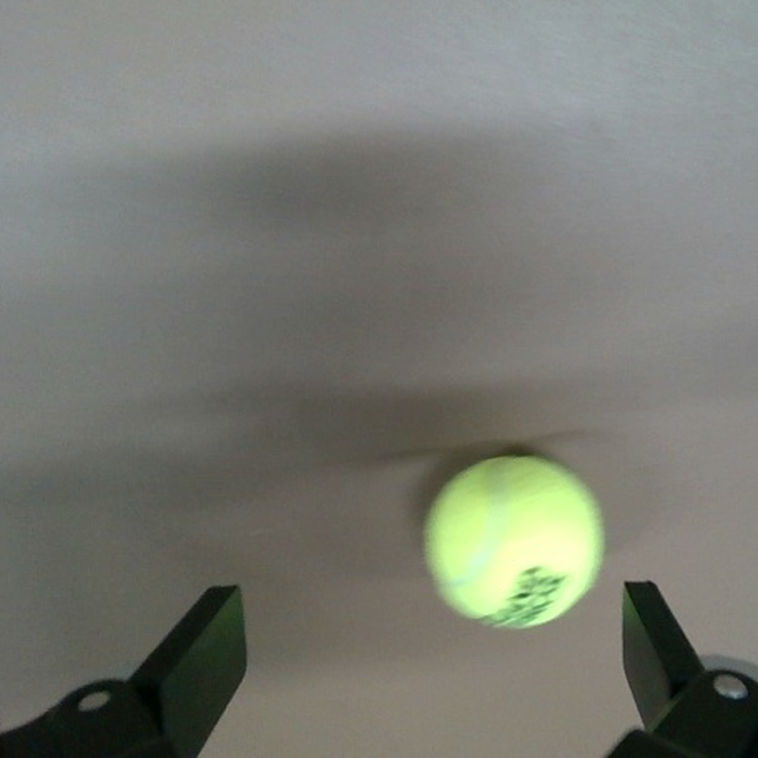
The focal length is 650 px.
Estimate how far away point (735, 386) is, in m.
0.28
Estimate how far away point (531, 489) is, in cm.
24.8
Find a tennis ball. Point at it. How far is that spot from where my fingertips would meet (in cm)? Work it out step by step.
Where the fingertips would meet: at (433, 595), depth ≈ 16.4 cm
Tennis ball: at (514, 534), depth ≈ 23.8 cm
Ahead = object depth − fingertip depth = 23.8 − 16.4 = 7.4 cm
Right of the fingertips ≈ 2.5 cm
Down from the fingertips ≈ 0.4 cm
Straight-line distance = √(ahead² + right² + down²) = √(7.4² + 2.5² + 0.4²) = 7.8 cm
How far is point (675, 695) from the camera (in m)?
0.11
